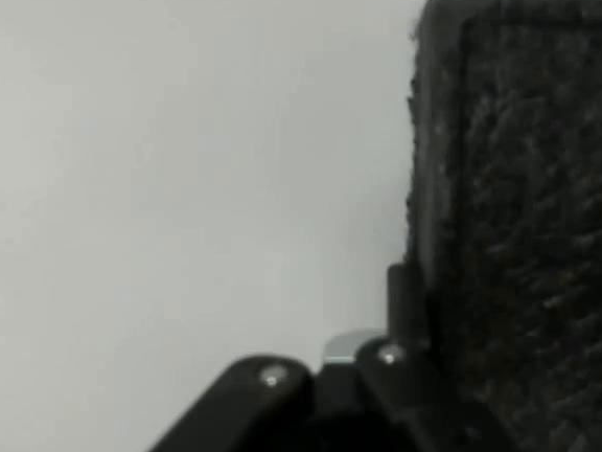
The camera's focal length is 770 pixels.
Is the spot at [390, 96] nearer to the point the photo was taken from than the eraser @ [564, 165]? No
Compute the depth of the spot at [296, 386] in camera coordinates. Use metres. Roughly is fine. 0.11 metres
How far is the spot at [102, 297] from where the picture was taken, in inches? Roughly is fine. 8 inches
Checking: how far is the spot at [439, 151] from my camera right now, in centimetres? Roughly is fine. 14 centimetres
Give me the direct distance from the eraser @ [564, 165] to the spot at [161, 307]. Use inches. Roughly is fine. 4 inches
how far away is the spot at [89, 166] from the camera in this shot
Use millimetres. 185 millimetres
